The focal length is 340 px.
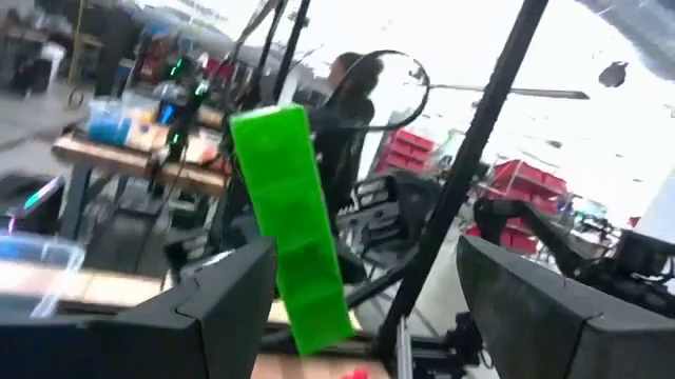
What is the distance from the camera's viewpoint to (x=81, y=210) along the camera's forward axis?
1440 mm

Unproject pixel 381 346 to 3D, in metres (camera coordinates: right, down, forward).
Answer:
(0.087, 0.324, 0.713)

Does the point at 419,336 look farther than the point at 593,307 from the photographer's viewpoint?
Yes

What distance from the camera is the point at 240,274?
0.251 feet

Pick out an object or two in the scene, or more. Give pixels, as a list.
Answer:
- green block [290, 222]

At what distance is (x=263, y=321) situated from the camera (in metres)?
0.092

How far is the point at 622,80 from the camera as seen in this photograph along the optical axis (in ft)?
11.262

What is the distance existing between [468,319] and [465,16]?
4228 millimetres

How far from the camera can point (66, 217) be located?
142.1 centimetres

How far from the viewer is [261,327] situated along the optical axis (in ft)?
0.297

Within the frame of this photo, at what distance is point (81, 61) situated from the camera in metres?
4.435

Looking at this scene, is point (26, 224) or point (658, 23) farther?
point (658, 23)

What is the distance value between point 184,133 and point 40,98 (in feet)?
14.817

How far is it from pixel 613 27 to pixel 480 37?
1629 millimetres

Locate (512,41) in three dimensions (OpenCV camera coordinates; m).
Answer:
(0.300, -0.263, 0.589)

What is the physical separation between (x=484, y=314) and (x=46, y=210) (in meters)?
1.954

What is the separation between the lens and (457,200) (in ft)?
2.125

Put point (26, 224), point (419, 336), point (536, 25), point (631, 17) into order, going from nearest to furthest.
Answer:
point (536, 25) < point (419, 336) < point (26, 224) < point (631, 17)
